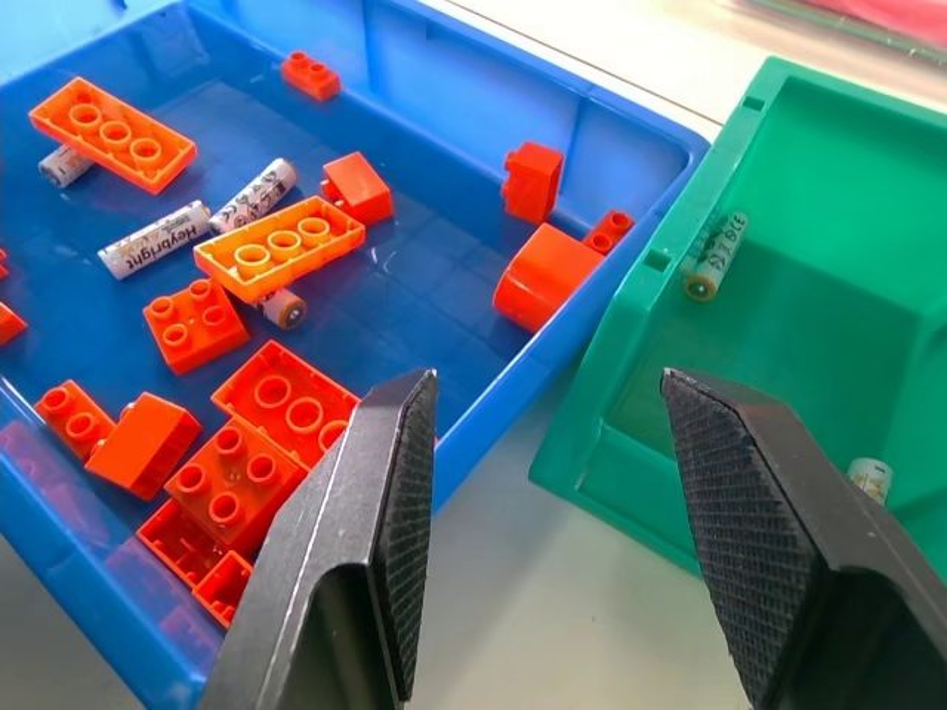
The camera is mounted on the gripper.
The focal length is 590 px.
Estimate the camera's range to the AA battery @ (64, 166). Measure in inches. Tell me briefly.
The z-distance from the camera to the AA battery @ (64, 166) is 10.5 in.
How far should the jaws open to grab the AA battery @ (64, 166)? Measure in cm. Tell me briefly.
Side to side, the width of the AA battery @ (64, 166) is about 1.8 cm.
